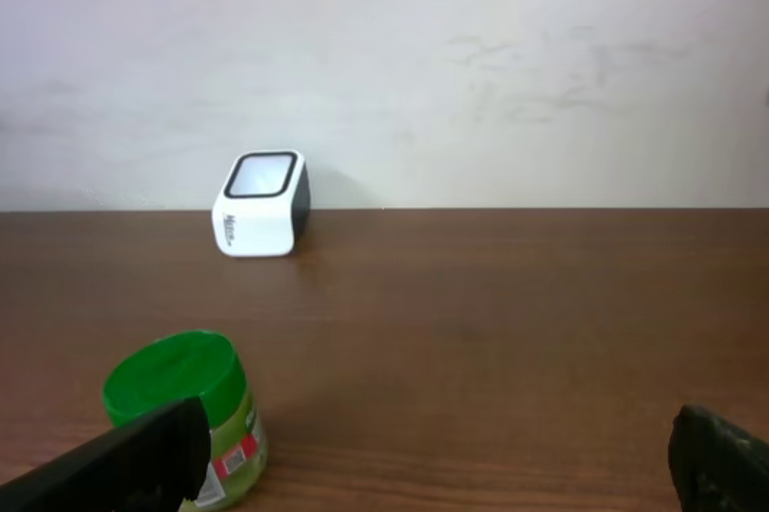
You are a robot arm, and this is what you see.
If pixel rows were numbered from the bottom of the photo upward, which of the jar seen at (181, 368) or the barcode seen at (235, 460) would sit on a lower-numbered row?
the barcode
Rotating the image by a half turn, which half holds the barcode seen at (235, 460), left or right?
right
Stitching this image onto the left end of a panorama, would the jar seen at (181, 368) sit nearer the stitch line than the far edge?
no
